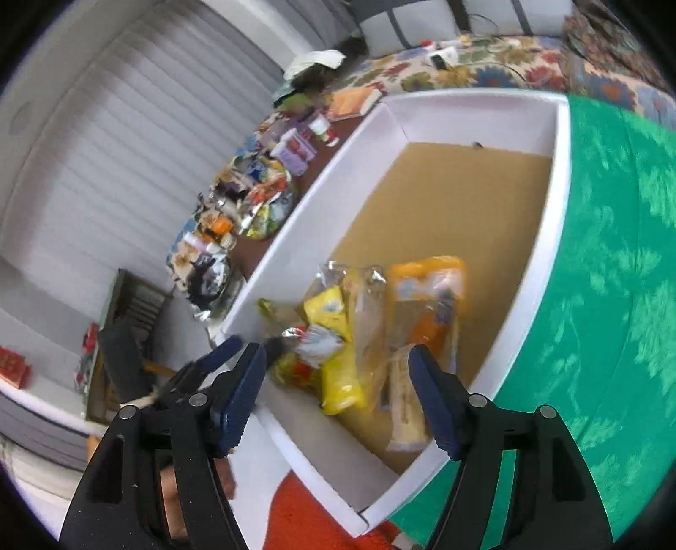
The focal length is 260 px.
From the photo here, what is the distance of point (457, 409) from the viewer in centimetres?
7.6

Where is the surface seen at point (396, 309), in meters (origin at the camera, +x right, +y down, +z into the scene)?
(0.072, 0.034, 0.295)

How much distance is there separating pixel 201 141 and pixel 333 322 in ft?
9.351

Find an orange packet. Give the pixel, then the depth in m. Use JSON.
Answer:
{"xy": [427, 296], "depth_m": 0.274}

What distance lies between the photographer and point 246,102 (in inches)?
91.21

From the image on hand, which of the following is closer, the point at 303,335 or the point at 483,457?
the point at 483,457

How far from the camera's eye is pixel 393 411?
226 mm

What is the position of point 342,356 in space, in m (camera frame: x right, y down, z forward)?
(0.009, 0.095, 0.316)

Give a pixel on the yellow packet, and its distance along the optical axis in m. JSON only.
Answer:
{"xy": [334, 313], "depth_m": 0.356}

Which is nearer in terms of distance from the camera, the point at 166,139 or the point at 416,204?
the point at 416,204

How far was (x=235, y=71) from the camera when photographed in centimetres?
204.2

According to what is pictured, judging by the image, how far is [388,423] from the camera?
0.255 meters

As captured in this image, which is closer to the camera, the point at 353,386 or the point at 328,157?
the point at 353,386

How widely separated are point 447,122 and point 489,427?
16.29 inches

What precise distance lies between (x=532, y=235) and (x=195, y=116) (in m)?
3.029

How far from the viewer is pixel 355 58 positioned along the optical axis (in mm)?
1153

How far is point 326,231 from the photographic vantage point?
0.400 m

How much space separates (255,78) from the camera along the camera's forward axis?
7.233 ft

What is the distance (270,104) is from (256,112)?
196mm
